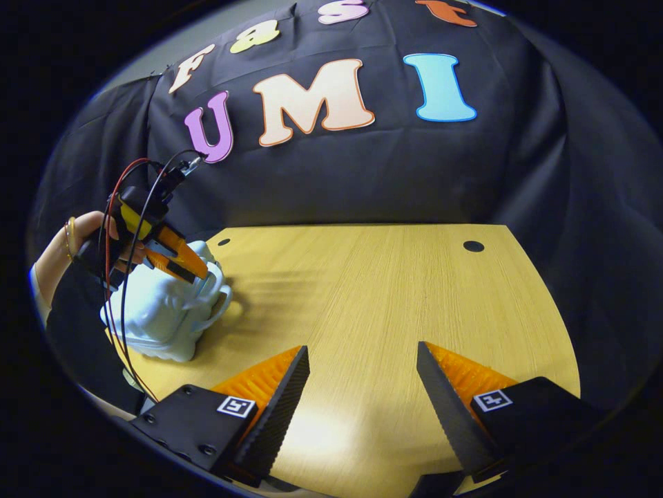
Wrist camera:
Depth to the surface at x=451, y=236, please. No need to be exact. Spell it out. Five hundred forty-six millimetres
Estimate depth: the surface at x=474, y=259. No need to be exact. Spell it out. Four hundred thirty-eight millimetres
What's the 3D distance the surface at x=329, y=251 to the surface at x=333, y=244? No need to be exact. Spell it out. Thirty-eight millimetres
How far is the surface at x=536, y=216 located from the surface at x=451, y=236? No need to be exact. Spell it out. Three hundred thirty-nine millimetres
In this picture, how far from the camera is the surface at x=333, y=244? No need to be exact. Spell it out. Six hundred twenty-one millimetres
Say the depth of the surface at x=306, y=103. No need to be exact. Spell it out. Five hundred twenty-nine millimetres
